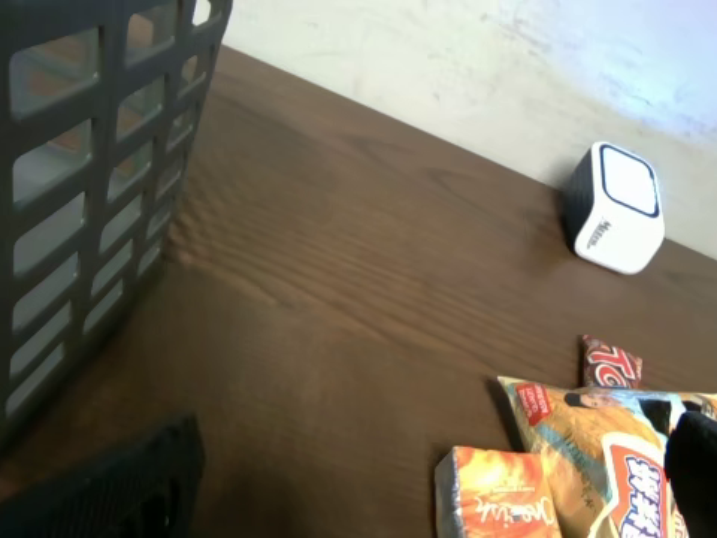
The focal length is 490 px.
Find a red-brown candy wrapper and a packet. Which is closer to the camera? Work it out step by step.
Red-brown candy wrapper: at (611, 365), depth ≈ 37.1 cm
Packet: at (492, 490), depth ≈ 22.5 cm
Comparison: 22.5 < 37.1
Answer: packet
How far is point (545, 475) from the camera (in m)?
0.24
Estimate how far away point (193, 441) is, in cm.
9.5
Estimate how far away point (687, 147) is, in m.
0.57
